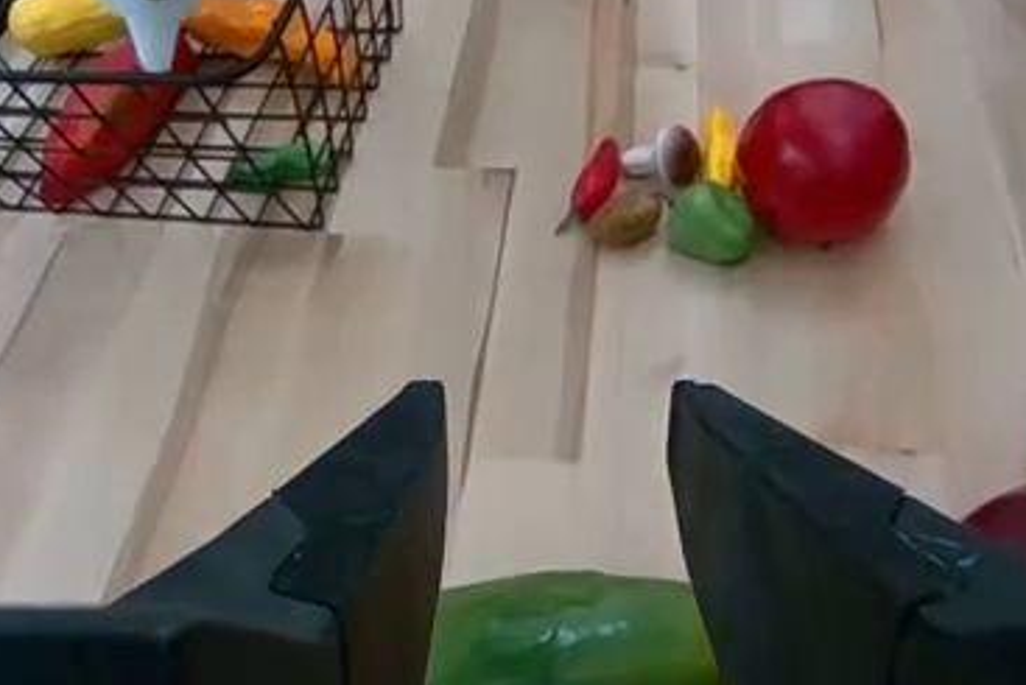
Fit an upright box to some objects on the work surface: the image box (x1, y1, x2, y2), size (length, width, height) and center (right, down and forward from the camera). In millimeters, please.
red tomato: [738, 78, 909, 243]; [62, 52, 57]; [128, -67, 379] mm
green bell pepper: [668, 182, 755, 266]; [35, 28, 24]; [85, -48, 392] mm
white mushroom: [621, 126, 702, 187]; [32, 21, 23]; [69, -81, 416] mm

